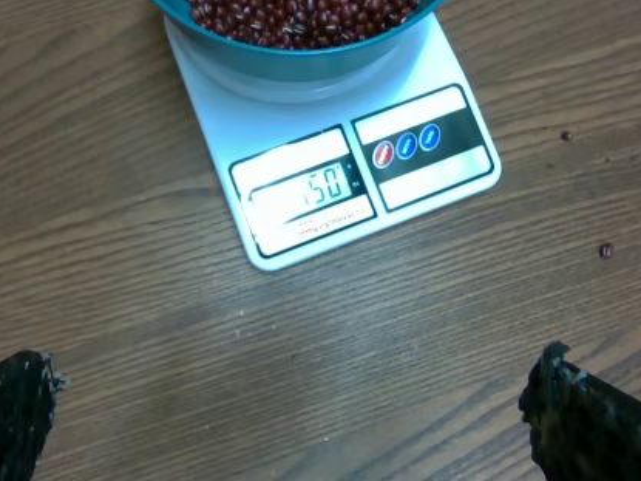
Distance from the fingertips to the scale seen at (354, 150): 19.9 centimetres.
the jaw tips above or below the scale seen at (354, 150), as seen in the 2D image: Below.
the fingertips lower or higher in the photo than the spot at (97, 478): Higher.
